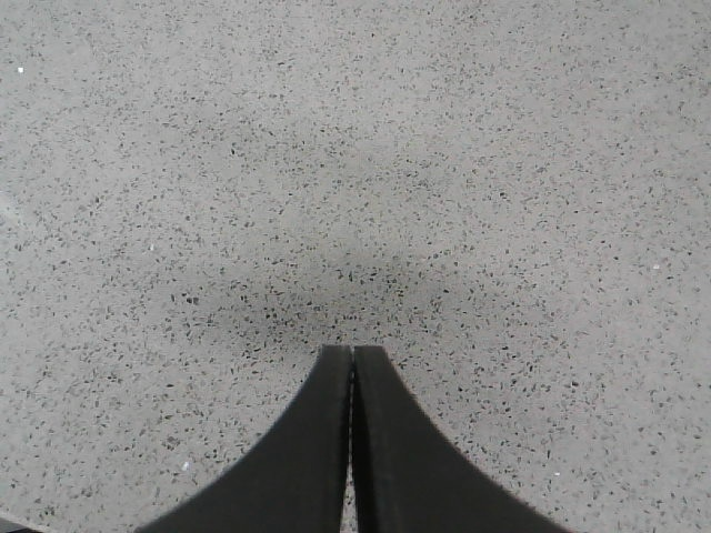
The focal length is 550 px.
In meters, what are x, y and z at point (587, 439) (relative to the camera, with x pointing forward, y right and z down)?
(0.265, 0.113, 0.089)

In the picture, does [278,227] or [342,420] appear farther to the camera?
[278,227]

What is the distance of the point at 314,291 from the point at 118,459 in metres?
0.123

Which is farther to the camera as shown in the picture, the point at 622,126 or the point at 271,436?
the point at 622,126

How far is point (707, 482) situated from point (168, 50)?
38.1 centimetres

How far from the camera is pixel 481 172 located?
0.321 m

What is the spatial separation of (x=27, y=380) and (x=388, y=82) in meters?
0.261

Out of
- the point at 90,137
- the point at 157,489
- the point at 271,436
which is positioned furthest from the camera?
the point at 90,137

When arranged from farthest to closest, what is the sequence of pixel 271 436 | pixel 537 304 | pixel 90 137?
1. pixel 90 137
2. pixel 537 304
3. pixel 271 436

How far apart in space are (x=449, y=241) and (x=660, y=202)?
12.4cm

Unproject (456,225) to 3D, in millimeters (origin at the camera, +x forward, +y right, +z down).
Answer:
(308, 59, -16)

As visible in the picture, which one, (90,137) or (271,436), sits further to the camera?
(90,137)

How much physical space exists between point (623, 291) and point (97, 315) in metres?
0.278

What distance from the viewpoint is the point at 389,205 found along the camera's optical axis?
0.312 m

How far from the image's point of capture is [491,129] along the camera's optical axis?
0.332m

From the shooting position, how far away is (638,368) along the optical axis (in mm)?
278

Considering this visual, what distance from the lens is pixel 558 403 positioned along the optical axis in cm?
27.1

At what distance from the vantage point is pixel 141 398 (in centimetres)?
27.1

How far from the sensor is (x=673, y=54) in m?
0.356

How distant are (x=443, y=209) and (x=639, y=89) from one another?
0.501 feet

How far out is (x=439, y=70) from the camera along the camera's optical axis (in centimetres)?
34.9

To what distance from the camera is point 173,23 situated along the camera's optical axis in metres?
0.360

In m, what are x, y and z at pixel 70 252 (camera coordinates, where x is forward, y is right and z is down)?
(0.299, -0.153, -0.001)
